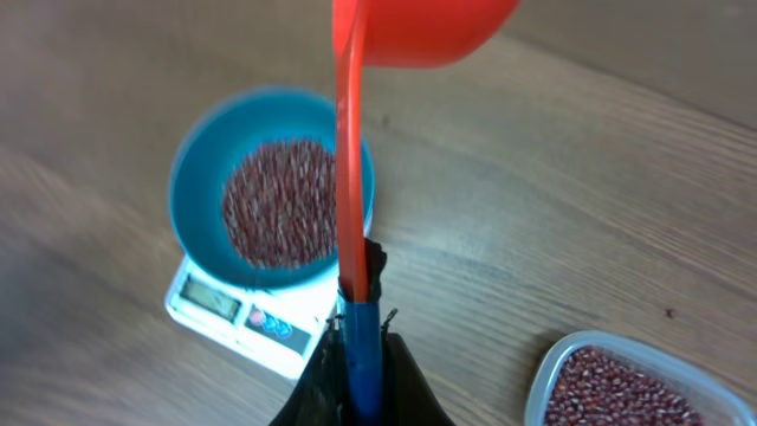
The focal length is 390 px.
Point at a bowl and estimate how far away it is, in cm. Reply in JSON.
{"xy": [269, 114], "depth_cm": 34.6}
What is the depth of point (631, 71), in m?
0.419
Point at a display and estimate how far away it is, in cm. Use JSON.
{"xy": [198, 294], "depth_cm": 37.5}
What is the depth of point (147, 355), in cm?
38.2
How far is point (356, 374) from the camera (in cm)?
7.0
